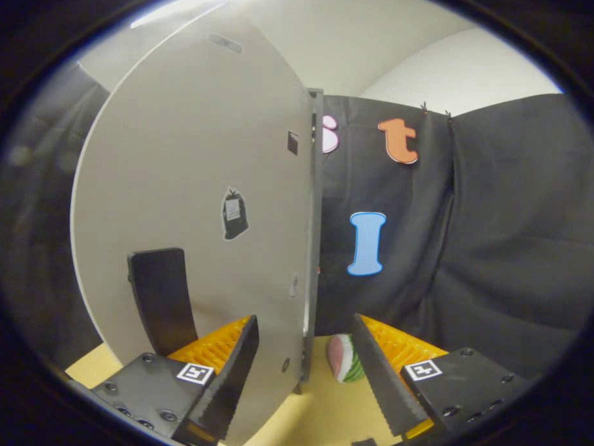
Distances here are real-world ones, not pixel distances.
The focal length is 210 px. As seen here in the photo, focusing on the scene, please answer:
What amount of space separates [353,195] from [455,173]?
0.552m

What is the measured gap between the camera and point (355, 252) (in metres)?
0.864

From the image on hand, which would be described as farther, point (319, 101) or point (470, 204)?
point (470, 204)

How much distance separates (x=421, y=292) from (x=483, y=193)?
24.47 inches

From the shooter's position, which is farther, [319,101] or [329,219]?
[329,219]

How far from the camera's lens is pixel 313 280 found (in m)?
0.400

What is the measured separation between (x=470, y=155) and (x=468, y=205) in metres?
0.284

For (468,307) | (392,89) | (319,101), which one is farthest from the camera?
(392,89)

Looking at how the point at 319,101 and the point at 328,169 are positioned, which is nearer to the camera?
the point at 319,101

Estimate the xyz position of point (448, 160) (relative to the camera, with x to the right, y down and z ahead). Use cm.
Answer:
(71.1, -35.9, 78.1)

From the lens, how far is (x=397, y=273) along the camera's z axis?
84.9cm

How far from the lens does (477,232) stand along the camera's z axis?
0.666 meters

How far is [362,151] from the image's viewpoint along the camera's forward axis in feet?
2.712

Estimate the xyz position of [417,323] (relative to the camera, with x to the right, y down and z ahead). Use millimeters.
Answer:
(633, 600, 864)

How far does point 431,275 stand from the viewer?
853 mm

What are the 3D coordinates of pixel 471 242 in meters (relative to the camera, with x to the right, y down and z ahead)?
(0.757, 0.084, 0.690)

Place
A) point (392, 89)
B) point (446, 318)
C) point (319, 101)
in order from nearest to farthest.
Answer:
point (319, 101)
point (446, 318)
point (392, 89)

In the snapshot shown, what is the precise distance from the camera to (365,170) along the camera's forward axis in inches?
32.76

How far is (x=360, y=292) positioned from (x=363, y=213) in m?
0.410

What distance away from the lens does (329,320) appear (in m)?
0.896

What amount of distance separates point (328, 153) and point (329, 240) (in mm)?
420

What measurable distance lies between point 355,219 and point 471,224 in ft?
1.783

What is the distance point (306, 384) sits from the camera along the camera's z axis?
19.43 inches
